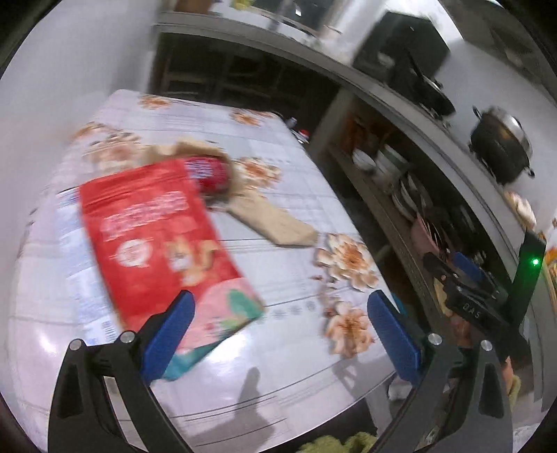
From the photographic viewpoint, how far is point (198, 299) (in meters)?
0.196

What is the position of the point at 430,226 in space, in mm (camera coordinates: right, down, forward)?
(595, -30, 686)

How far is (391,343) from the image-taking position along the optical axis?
0.077m

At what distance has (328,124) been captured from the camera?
3.329 ft

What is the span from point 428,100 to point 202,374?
1.172 metres

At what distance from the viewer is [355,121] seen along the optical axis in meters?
0.924

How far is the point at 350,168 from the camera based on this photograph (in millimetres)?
948

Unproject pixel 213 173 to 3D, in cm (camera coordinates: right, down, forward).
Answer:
(-8.4, -7.7, 25.7)

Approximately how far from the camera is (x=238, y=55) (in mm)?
819

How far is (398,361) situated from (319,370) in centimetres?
17.4

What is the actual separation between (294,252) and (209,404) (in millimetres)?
227

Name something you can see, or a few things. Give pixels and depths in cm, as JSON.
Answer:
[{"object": "red snack pouch", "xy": [164, 244], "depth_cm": 19.0}]

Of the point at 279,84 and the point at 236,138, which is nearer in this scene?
the point at 236,138

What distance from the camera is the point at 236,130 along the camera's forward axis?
48.0 cm

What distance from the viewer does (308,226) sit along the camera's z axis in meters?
0.308

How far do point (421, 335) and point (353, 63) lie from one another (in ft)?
5.226

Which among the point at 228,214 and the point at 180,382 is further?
the point at 228,214

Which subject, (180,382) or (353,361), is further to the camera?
(353,361)
